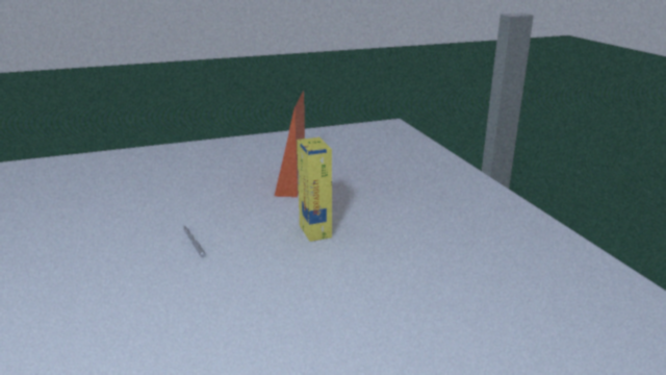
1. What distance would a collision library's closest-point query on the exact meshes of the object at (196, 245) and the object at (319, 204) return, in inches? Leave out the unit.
4.3
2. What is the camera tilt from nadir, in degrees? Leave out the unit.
66
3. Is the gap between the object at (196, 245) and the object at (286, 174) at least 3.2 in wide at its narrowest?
yes
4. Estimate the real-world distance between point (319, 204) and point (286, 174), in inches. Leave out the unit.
4.8
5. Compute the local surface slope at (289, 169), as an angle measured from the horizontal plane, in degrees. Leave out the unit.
90
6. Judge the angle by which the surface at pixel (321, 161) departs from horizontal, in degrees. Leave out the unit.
90
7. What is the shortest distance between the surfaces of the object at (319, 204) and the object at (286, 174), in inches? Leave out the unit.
3.0
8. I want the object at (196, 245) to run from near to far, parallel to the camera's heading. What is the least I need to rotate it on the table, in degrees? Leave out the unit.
29
